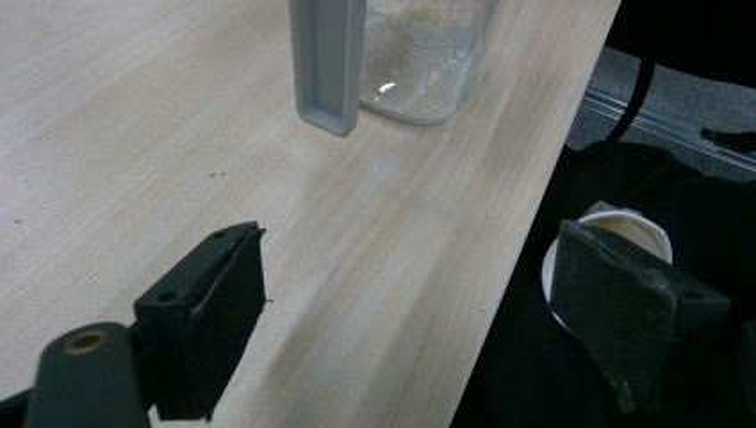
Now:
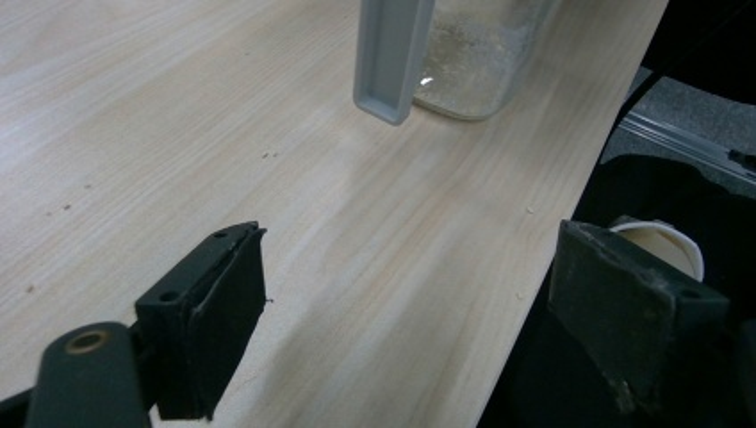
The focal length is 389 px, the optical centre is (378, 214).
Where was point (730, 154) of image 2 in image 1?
[701, 132]
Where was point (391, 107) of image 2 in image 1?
[337, 119]
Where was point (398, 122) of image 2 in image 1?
[345, 133]
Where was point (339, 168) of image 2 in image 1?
[291, 184]
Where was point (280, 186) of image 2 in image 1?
[228, 207]
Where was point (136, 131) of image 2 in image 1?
[72, 157]
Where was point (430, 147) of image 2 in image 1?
[386, 154]
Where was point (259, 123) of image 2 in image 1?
[205, 141]
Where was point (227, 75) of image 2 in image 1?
[171, 91]
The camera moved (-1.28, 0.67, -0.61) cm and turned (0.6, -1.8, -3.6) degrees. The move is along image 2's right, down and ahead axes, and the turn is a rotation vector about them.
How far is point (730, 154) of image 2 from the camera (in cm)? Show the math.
Match in image 1: (701, 132)
Lens distortion: small
Corrected for the turn = (701, 132) rotated by (-0.6, 1.8, 3.6) degrees = (726, 155)
Parallax in x = 726 − 730 = -4 px, too small to triangulate
Estimated depth ≈ 98.5 cm
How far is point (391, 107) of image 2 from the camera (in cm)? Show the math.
Match in image 1: (337, 119)
Lens distortion: small
Corrected for the turn = (337, 119) rotated by (-0.6, 1.8, 3.6) degrees = (355, 122)
Parallax in x = 355 − 391 = -36 px
Pixels from centre = 355 − 378 = -23 px
Depth = (focal length × move right − pixels from centre × move ahead) ÷ parallax = (389 × (-1.28) − (-23) × (-0.61)) ÷ (-36) = (-497.92 − 14.03) ÷ (-36) = -511.95 ÷ (-36) = 14.2 cm
